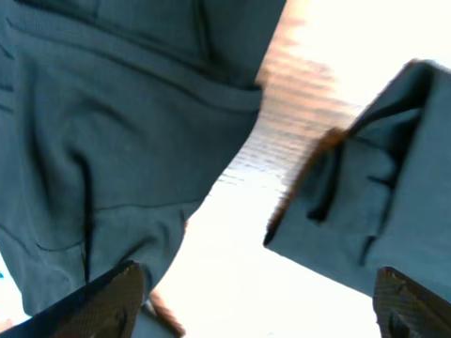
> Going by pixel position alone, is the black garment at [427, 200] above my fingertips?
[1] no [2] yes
2
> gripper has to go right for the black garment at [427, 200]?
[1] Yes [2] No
1
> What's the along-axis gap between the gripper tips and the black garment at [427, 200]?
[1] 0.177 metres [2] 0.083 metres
2
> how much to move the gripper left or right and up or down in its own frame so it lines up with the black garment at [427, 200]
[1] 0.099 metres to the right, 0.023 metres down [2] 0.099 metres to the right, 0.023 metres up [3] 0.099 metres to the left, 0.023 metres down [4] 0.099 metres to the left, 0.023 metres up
1
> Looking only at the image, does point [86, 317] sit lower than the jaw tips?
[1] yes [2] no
1
